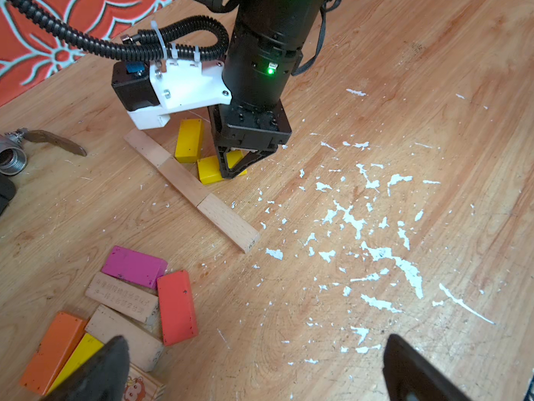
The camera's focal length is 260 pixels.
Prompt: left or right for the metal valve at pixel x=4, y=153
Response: left

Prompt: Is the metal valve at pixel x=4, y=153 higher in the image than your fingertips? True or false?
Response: true

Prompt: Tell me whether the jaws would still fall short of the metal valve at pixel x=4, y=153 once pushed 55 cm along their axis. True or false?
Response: false

